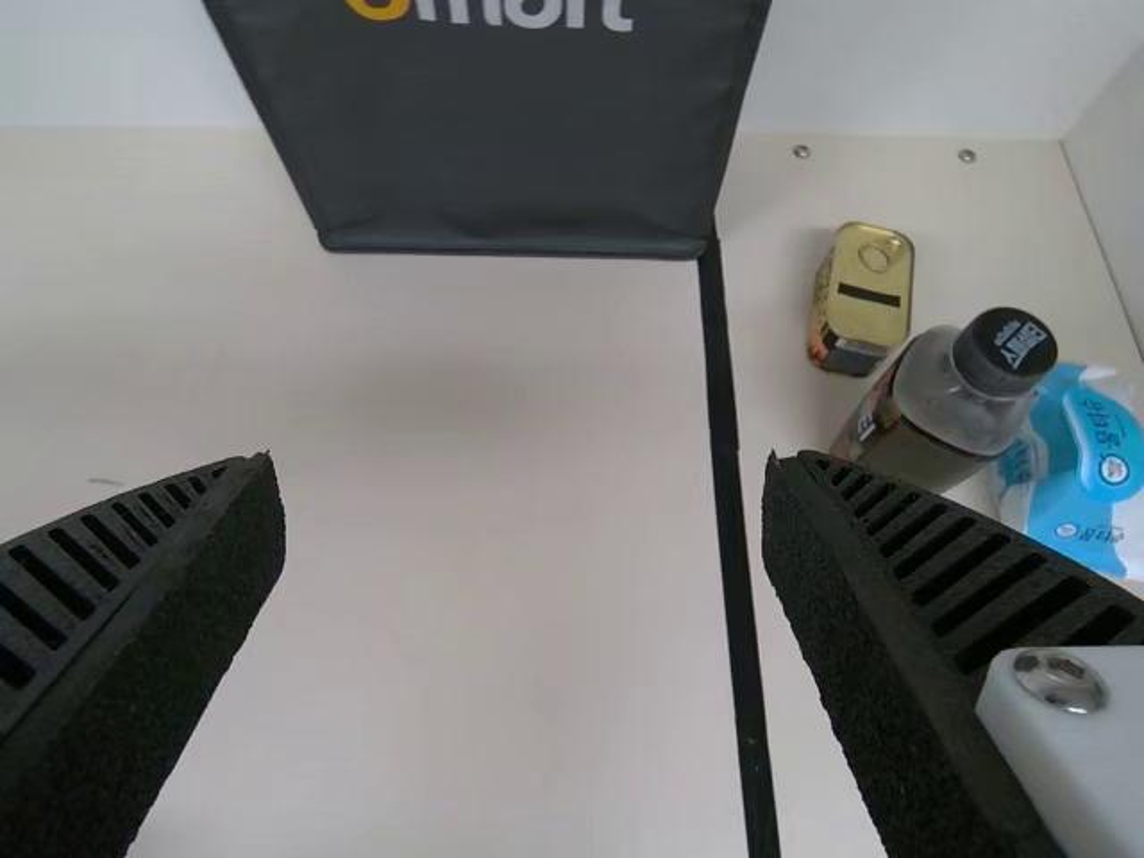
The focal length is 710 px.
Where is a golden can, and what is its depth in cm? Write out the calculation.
Location: (864, 285)
Opposite edges: (853, 374), (873, 225)
Size in pixels = √((873 − 853)² + (374 − 225)²) = 150 px
Actual size ≈ 10.8 cm
Distance = focal length × actual size ÷ size in pixels = 710 × 10.8 ÷ 150 = 51.1 cm
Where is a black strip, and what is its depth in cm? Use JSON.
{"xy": [760, 814], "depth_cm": 38.4}
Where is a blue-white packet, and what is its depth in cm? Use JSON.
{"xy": [1069, 474], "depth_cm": 40.9}
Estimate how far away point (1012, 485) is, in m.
0.450
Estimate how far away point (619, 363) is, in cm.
49.9
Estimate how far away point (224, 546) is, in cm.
9.5
